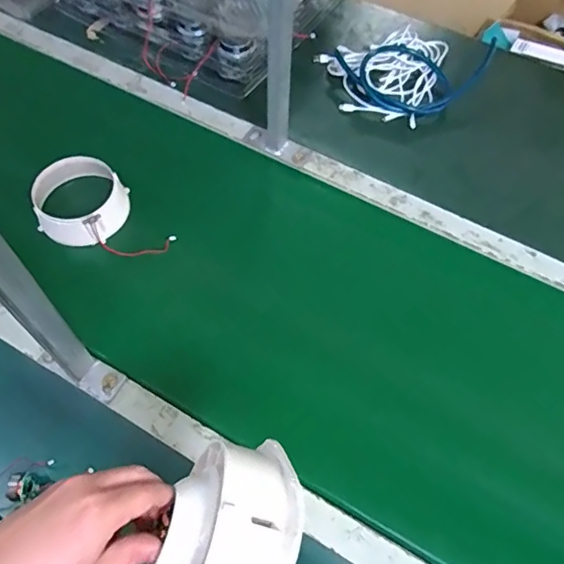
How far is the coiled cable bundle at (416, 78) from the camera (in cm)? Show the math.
Edges: (339, 104), (492, 57)
Actual span ≈ 27.5 cm
Span in the image = √((492 − 339)² + (104 − 57)²) = 160 px
Focal length ≈ 510 px
Distance = focal length × actual span / span in the image = 510 × 27.5 / 160 = 87.7 cm
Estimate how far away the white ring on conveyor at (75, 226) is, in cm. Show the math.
Edges: (31, 200), (130, 200)
Actual span ≈ 14.2 cm
Span in the image = 130 − 31 = 99 px
Distance = focal length × actual span / span in the image = 510 × 14.2 / 99 = 73.2 cm
